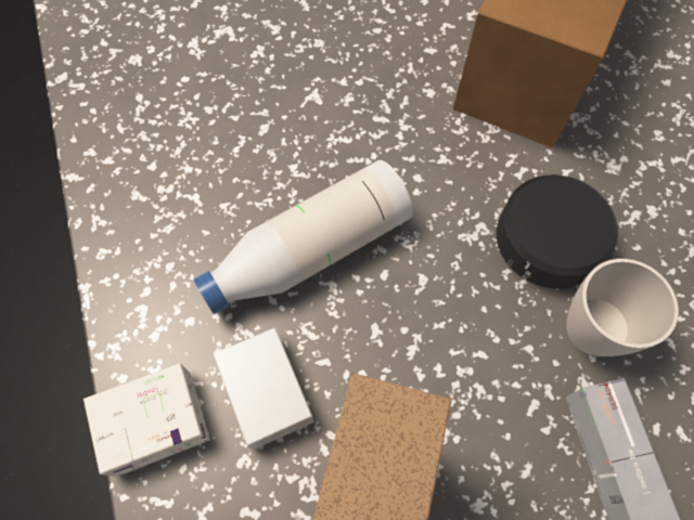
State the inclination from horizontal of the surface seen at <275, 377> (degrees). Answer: 0 deg
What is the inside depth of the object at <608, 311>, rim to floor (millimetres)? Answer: 54 mm
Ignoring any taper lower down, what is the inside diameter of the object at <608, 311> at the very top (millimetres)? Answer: 57 mm
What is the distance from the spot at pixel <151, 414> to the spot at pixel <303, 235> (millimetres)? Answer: 157 mm
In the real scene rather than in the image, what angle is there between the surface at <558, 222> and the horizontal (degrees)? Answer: 0 deg
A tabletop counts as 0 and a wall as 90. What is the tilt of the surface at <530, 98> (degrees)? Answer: 90 deg
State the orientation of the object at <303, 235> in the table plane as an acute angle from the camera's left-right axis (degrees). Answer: 32 deg
